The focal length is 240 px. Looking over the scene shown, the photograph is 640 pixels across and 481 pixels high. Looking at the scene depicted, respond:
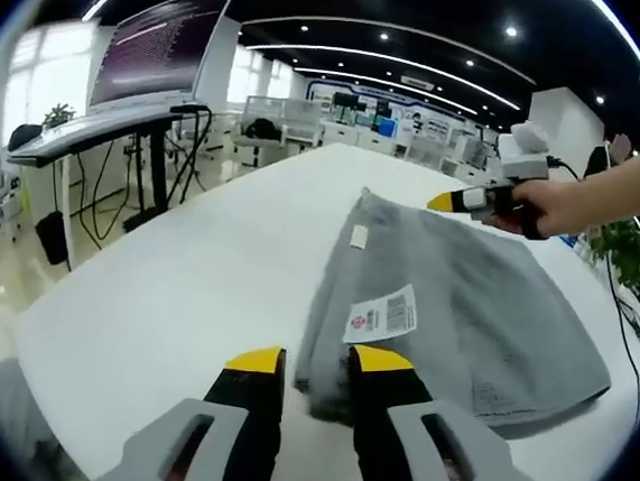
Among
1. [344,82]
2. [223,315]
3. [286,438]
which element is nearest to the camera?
[286,438]

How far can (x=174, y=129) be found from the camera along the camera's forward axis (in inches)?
95.33

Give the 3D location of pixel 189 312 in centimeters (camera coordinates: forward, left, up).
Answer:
(14.0, 8.9, -4.9)

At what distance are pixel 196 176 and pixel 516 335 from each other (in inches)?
120.37

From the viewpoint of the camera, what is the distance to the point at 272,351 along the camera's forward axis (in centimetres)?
10.0

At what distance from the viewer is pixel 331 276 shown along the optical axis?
0.201 metres

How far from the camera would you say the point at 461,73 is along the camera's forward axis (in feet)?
11.464

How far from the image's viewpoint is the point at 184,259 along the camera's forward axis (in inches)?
7.23

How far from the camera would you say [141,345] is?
10.6cm

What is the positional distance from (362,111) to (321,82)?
173.5 centimetres

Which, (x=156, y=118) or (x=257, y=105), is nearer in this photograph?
(x=156, y=118)

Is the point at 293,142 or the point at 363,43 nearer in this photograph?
the point at 293,142

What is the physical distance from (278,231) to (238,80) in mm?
5645

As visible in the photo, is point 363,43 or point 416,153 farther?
point 363,43

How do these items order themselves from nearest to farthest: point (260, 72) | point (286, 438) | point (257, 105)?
point (286, 438) < point (257, 105) < point (260, 72)

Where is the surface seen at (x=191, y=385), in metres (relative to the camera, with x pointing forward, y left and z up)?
(0.097, 0.071, -0.078)

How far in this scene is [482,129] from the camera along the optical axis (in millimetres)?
5096

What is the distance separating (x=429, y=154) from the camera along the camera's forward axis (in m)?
2.437

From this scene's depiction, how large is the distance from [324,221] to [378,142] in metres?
2.573

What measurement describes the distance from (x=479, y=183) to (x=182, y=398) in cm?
307.7

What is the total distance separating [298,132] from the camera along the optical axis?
2629mm

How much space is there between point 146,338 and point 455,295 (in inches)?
10.10

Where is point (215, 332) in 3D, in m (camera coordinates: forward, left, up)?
(0.132, 0.066, -0.058)
